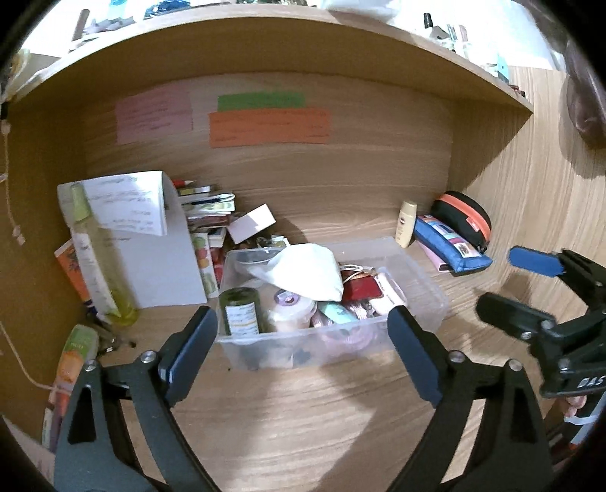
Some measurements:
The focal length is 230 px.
> Tell me whether the surface at (338, 390) is closer to the camera than the white paper stand at (159, 265). Write 1 for yes and 0 for no.
1
> Is the white pouch at (307, 273) nearer the camera than the black-and-orange case at (464, 216) is? Write 1 for yes and 0 for no.
1
> What's farther from the viewpoint: the blue pencil case at (451, 246) or the dark green jar at (241, 310)?
the blue pencil case
